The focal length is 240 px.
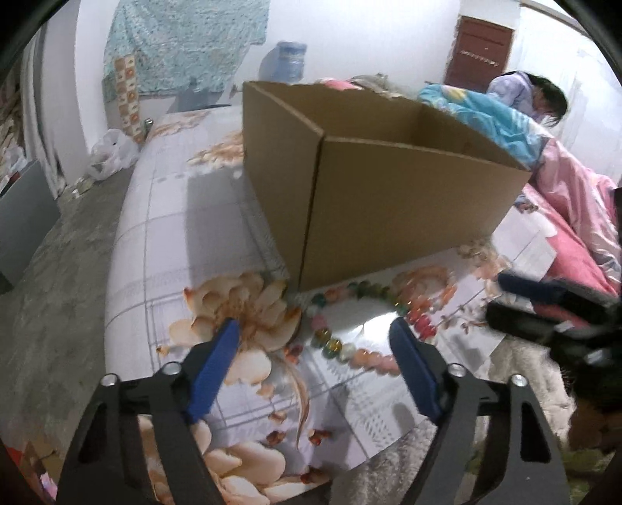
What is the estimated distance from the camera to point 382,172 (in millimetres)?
110

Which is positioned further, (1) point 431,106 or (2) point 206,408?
(1) point 431,106

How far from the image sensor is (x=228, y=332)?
0.10 meters

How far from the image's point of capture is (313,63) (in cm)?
160.6

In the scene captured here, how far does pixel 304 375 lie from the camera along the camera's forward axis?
0.437ft

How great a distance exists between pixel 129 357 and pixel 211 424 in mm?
72

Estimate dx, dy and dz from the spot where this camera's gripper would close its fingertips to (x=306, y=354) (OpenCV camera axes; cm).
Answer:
(-0.3, 2.3, 1.2)

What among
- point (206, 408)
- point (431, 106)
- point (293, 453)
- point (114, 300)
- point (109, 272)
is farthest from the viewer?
point (431, 106)

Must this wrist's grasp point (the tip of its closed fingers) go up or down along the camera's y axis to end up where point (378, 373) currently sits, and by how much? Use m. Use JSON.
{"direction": "down", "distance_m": 0.038}

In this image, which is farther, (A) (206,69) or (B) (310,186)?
(A) (206,69)

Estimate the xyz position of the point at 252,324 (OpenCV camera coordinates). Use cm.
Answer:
(-3.8, 4.1, 15.0)

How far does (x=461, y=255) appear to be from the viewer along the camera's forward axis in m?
0.23

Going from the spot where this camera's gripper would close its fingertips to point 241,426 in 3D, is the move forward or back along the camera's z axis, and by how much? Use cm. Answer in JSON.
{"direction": "back", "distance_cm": 2.5}

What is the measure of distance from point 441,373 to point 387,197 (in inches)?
3.75

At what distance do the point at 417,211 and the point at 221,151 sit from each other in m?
0.30

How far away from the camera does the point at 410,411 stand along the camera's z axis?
12.2 centimetres

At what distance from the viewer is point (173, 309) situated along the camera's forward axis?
144 millimetres

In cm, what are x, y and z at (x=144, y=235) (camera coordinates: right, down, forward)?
(-15.8, -2.5, 18.4)

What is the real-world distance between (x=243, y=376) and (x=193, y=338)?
4.1 centimetres

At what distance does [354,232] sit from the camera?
0.14m

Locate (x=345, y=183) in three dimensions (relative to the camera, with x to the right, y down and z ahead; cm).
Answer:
(1.6, -3.7, 10.9)

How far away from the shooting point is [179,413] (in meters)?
0.05

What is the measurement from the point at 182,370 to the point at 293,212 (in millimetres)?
104

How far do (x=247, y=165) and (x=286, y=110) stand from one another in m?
0.17

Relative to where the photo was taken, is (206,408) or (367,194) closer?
(206,408)

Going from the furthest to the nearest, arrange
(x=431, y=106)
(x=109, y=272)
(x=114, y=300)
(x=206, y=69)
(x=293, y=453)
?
(x=206, y=69) → (x=431, y=106) → (x=109, y=272) → (x=114, y=300) → (x=293, y=453)

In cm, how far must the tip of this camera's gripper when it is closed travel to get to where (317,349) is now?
2.7
